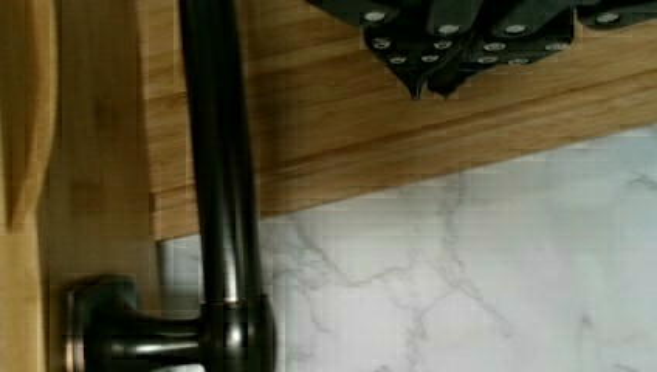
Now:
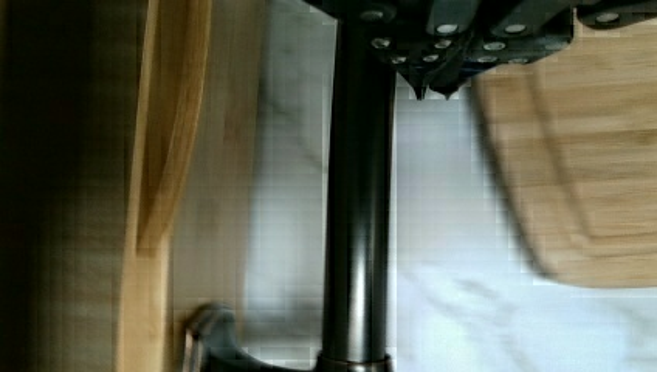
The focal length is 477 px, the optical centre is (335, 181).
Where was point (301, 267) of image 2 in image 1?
out of view
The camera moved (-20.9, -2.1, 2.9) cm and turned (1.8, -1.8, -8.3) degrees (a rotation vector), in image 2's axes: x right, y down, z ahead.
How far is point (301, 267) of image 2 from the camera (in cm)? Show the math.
Match in image 1: out of view, so can't triangulate
Depth ≈ 22.4 cm
